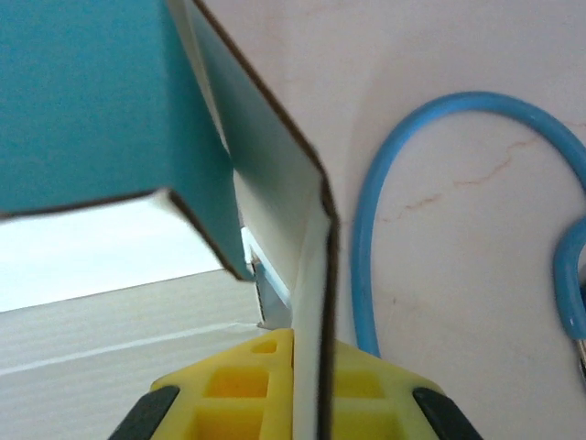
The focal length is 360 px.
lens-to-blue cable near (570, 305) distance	6 inches
